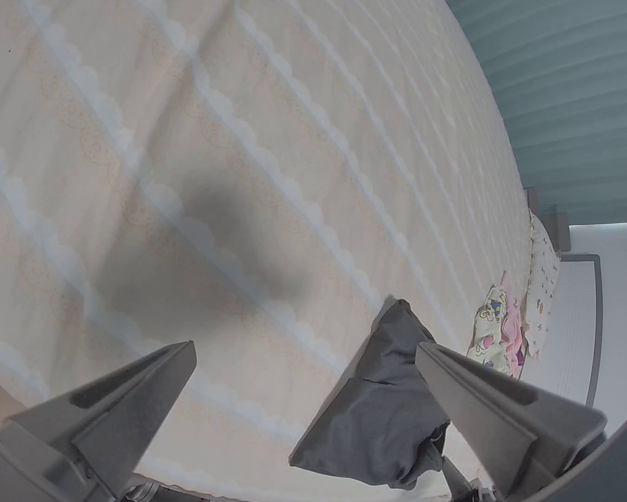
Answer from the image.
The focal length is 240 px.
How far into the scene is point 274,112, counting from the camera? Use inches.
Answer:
Approximately 7.0 inches.
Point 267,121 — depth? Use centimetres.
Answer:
Approximately 17.4 centimetres.
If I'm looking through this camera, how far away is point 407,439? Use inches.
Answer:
Approximately 10.8 inches.
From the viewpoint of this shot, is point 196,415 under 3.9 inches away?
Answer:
No.
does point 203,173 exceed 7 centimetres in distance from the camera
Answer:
Yes.
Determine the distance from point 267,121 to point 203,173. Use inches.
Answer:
Approximately 2.7 inches.
